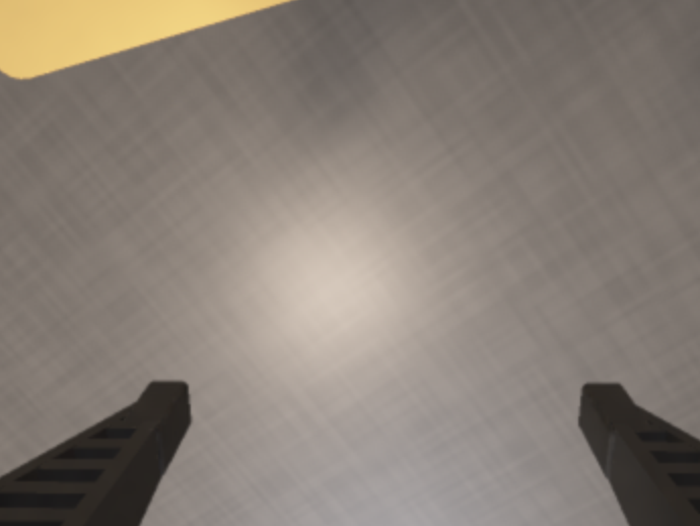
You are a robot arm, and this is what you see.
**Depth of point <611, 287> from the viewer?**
I'd estimate 10.3 in.

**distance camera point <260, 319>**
The camera is 11.2 in from point <260, 319>.

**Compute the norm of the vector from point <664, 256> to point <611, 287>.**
~0.8 in

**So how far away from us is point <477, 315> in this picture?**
Maybe 10.7 in.

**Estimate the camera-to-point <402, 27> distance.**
About 9.7 in from the camera.

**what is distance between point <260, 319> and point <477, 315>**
roughly 3.3 in

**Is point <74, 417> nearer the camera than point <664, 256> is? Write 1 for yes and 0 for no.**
0

